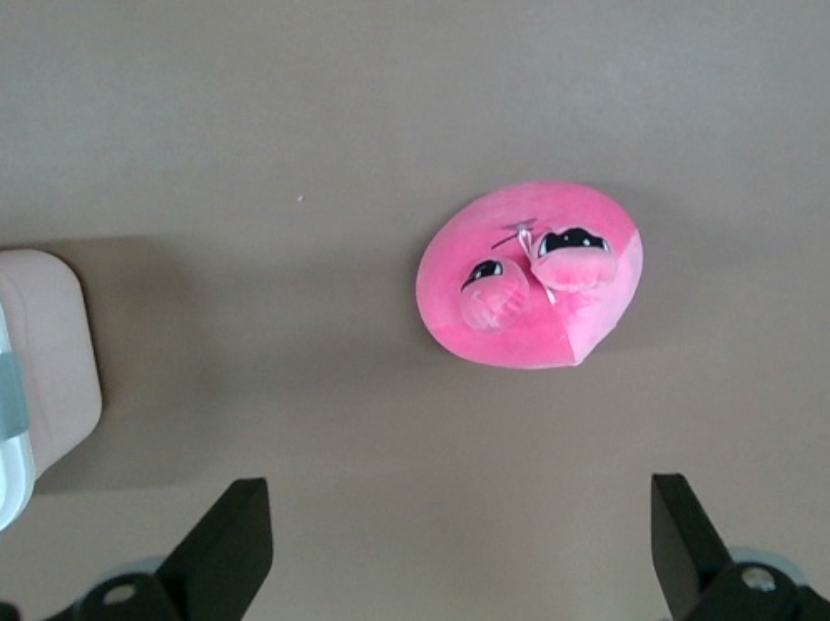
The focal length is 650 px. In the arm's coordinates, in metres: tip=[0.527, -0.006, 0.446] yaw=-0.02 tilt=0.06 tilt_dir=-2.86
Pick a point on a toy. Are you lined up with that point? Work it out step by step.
Toy: at (533, 276)
Going straight down, the gripper lands at: (505, 294)
Gap right in the picture ~ 0.018 m
Gap up in the picture ~ 0.005 m
Picture right, in the arm's axes = (cos(yaw), sin(yaw)) = (cos(-0.02), sin(-0.02)) = (1.000, -0.020)
Picture up, in the arm's axes = (-sin(yaw), cos(yaw)) = (0.020, 1.000)
Move = gap right * picture right + gap up * picture up = 0.018 * (1.000, -0.020) + 0.005 * (0.020, 1.000) = (0.018, 0.005) m
Target = tip + move = (0.527, -0.006) + (0.018, 0.005) = (0.545, -0.001) m
Distance to move = sqrt(0.018**2 + 0.005**2) = 0.019 m
Lined up (within 0.02 m)? 0.019 < 0.02, so yes
